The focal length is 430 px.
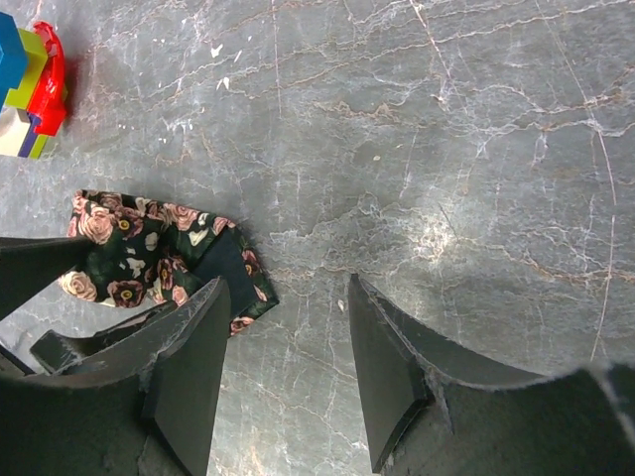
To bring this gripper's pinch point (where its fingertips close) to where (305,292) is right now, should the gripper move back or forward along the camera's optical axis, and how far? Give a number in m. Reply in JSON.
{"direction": "forward", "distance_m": 0.082}

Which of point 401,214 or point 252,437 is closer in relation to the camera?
point 401,214

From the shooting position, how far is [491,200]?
176mm

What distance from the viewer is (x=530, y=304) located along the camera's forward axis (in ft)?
0.55

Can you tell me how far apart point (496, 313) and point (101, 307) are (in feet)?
1.06

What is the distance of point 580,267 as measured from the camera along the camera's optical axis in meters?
0.16

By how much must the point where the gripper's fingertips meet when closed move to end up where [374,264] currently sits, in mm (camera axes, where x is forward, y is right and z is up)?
(58, 37, 5)

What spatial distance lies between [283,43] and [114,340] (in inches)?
7.18

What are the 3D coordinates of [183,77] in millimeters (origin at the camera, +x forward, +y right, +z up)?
(296, -95, 113)

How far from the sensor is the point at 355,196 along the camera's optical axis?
213 millimetres

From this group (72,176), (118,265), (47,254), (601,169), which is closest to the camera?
(601,169)

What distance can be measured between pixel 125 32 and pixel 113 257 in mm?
196

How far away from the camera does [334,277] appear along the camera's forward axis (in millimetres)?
221

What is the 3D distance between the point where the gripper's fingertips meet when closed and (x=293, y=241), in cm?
8.9

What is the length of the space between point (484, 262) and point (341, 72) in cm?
11.6

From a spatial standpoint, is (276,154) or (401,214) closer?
(401,214)

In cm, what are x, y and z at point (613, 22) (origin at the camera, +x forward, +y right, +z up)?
(15.3, 10.2, 7.5)

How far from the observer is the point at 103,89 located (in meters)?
0.36

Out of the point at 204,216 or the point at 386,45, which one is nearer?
the point at 386,45

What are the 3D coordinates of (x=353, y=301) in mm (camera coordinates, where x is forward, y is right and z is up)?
(139, 11, -21)

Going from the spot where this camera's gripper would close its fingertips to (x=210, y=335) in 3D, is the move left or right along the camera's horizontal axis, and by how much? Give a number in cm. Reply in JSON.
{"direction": "left", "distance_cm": 1.8}

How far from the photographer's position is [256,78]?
0.25 meters

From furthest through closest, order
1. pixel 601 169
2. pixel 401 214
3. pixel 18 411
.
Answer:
1. pixel 401 214
2. pixel 601 169
3. pixel 18 411

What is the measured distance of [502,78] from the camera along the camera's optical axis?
174 millimetres

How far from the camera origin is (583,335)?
0.16 meters

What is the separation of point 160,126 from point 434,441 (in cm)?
30.5

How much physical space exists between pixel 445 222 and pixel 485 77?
0.199 feet
